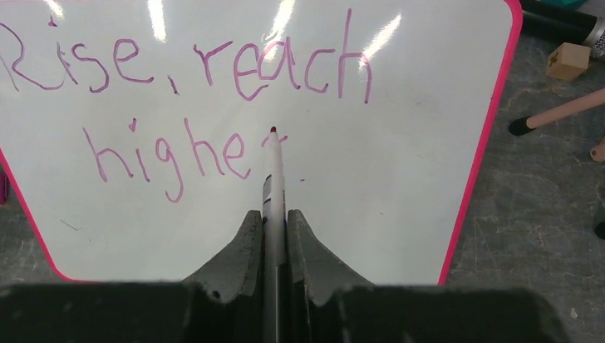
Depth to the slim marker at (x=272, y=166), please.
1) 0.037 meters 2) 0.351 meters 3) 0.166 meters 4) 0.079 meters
3)
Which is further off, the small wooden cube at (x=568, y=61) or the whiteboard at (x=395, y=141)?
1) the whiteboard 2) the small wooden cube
2)
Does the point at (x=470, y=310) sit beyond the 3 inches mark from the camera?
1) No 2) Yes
1)
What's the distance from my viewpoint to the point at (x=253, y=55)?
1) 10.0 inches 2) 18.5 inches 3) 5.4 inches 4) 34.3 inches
1)
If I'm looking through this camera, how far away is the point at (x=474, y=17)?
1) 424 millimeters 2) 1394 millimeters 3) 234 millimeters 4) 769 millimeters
3)
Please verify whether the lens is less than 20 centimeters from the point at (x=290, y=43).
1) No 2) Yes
1)
